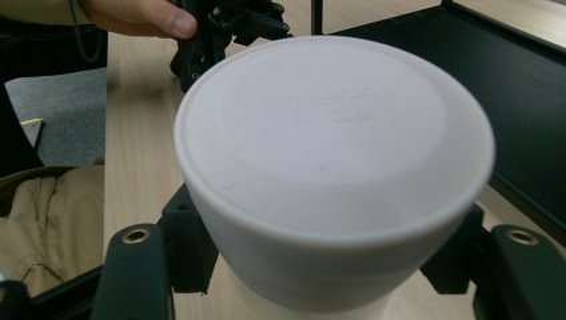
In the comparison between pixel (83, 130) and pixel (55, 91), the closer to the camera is pixel (83, 130).
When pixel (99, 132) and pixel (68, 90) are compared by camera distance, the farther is pixel (68, 90).
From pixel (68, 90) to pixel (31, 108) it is 0.18 metres.
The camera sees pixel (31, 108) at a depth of 1.35 metres.
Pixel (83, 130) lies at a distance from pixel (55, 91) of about 0.43 metres.
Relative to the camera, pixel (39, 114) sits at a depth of 1.32 metres.
